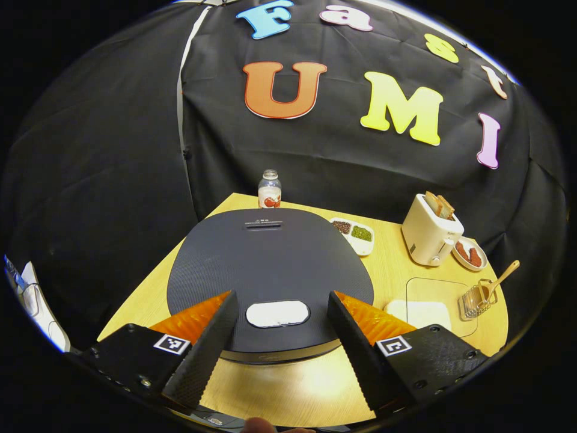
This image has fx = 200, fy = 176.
Query: Give me the range from the camera to the white toaster near column 430, row 231. I need it in cm. Round it. Write numbers in words.
Result: forty centimetres
Query: Give me the range from the camera to the bottle near column 269, row 189. I need it in cm. Round it. Write numbers in words.
Result: forty-eight centimetres
Query: Give me the range from the camera to the divided dish near column 353, row 231. I need it in cm. Round it. Write numbers in words.
Result: fifty-six centimetres
Query: Give me the range from the camera to the spot at column 433, row 125. I need it in cm. Round it. Write numbers in words.
Result: fifty centimetres
Query: Give me the range from the camera to the spot at column 445, row 188. I need it in cm. Round it. Write numbers in words.
Result: fifty-nine centimetres
Query: Give me the range from the camera to the spot at column 317, row 155. I need it in cm. Round it. Write numbers in words.
Result: sixty-seven centimetres
Query: At what distance from the camera does the spot at column 311, row 85 appear? I need it in cm. Round it. Write numbers in words.
Result: fifty-three centimetres
